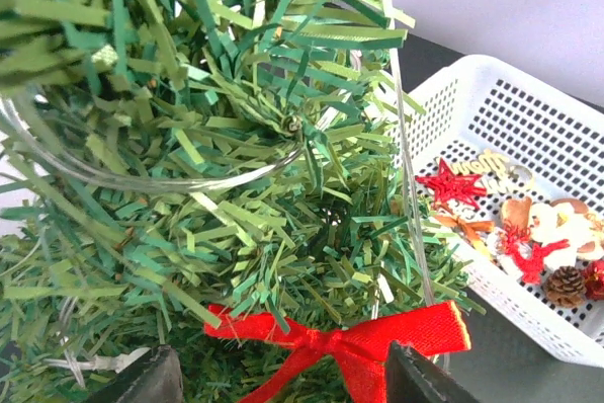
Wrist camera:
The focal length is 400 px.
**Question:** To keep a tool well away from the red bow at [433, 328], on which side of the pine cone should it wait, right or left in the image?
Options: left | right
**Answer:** right

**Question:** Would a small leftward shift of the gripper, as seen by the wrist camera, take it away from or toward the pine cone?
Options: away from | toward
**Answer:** away from

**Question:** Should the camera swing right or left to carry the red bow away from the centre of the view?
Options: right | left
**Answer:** left

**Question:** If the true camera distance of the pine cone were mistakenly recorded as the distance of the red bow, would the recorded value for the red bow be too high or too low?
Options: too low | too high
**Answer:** too high

